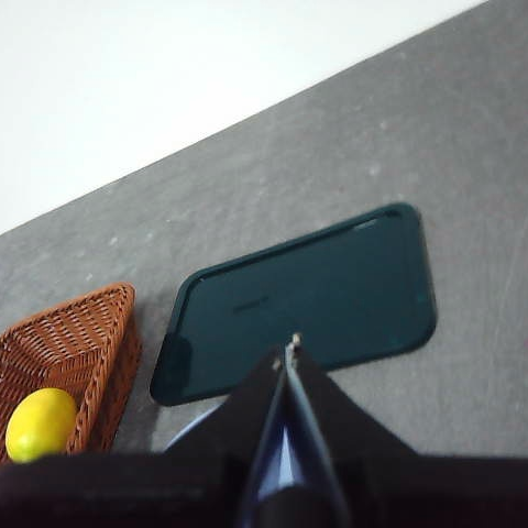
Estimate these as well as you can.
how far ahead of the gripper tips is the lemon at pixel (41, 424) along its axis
23.9 cm

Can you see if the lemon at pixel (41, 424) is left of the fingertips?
yes

